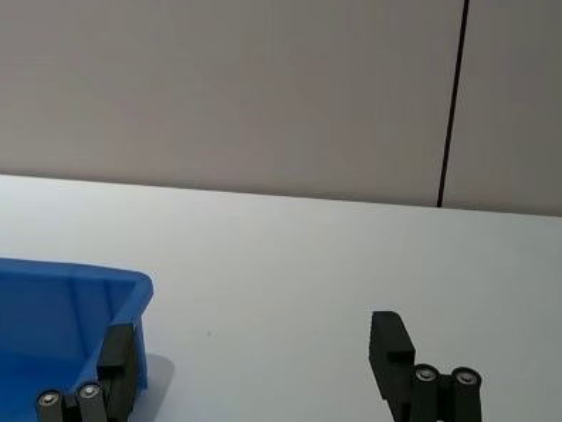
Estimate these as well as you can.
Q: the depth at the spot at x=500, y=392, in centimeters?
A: 35.2 centimeters
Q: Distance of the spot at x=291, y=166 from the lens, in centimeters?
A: 55.4 centimeters
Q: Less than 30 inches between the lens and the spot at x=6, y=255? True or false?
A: true
